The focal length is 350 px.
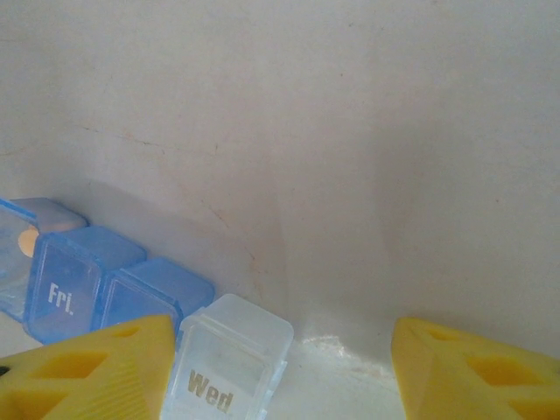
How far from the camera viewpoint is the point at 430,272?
0.09 metres

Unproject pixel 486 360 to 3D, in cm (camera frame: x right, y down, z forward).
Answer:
(4.3, 3.1, 7.0)

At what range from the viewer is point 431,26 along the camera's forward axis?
0.08 meters

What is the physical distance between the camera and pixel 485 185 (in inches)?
3.31

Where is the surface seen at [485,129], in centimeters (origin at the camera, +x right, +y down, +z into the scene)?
(5.0, -2.0, 8.3)

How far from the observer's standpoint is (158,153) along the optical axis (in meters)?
0.11

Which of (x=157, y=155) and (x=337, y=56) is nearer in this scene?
(x=337, y=56)

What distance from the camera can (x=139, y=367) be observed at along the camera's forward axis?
7.4cm

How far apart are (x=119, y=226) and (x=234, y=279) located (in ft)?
0.16

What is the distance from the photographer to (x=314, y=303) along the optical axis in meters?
0.10

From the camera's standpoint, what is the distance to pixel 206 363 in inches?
3.72

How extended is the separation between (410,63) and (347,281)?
60 mm

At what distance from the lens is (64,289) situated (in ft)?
0.35

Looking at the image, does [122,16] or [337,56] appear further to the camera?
[122,16]

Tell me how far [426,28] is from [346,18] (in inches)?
0.80

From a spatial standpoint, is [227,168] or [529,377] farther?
[227,168]
